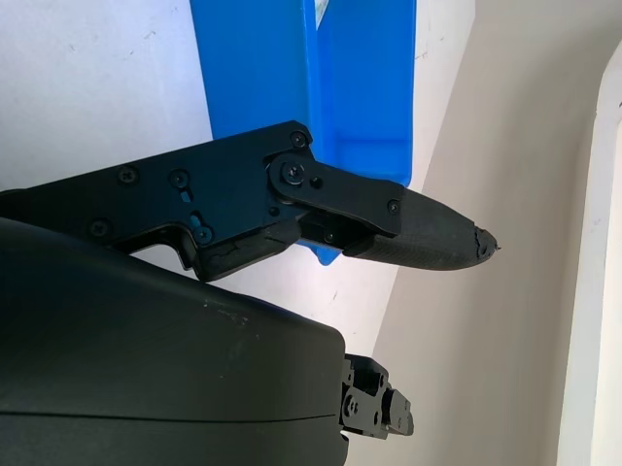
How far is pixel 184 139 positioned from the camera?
0.667ft

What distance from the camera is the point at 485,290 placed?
2.494 feet

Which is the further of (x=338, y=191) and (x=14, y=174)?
(x=14, y=174)

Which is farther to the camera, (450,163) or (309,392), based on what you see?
(450,163)

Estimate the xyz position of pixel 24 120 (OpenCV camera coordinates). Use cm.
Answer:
(-10.9, -4.2, 14.0)

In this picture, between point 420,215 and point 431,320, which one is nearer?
point 420,215

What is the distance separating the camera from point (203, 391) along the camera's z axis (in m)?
0.063

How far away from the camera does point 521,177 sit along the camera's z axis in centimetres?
79.4

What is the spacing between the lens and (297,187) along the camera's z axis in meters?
0.083

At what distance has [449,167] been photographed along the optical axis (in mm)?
868

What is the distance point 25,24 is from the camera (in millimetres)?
135

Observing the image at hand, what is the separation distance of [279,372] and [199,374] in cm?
1.8

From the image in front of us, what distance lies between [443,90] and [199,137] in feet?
1.802

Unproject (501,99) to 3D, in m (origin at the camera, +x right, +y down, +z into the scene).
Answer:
(0.410, -0.302, 0.849)

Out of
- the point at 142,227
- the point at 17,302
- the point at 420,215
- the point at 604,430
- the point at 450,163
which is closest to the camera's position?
the point at 17,302

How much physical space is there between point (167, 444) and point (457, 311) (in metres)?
0.779

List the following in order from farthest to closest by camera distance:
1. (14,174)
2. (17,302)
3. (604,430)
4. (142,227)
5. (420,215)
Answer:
(604,430)
(14,174)
(420,215)
(142,227)
(17,302)

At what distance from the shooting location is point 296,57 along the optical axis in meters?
0.171

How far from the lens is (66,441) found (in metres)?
0.049

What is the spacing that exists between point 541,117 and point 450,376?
57.1 centimetres

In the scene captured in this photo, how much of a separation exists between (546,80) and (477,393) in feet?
2.201

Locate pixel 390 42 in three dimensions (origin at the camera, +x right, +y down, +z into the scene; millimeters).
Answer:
(55, -150, 296)

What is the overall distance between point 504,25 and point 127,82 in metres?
0.970
